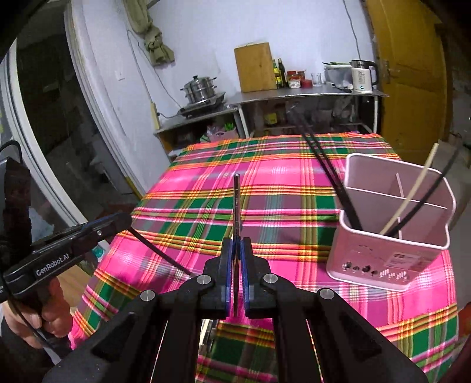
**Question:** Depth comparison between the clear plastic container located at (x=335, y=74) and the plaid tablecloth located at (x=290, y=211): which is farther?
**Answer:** clear plastic container

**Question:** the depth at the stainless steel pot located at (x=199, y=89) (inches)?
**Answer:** 47.3

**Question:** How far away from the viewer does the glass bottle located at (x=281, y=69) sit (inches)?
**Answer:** 46.5

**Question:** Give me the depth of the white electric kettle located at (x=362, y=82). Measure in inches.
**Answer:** 30.3

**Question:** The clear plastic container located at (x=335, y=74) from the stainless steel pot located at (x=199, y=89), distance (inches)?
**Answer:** 42.4

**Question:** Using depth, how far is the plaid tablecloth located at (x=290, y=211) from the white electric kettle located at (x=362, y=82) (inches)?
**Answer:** 45.5

